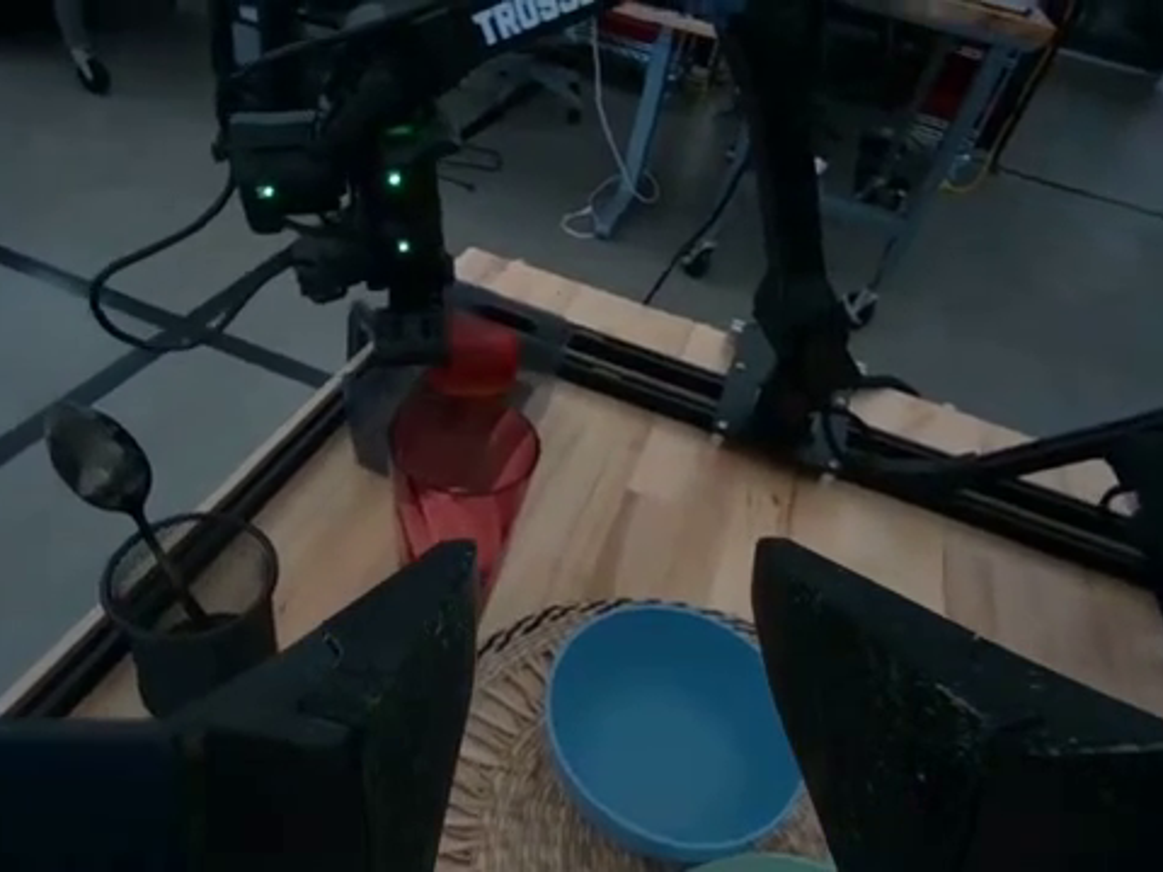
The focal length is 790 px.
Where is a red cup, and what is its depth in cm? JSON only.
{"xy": [466, 439], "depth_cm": 49.8}
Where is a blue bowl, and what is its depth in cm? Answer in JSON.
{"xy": [677, 764], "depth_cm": 47.3}
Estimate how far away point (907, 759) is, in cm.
7.0
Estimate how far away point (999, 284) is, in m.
3.197
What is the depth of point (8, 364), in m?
1.936
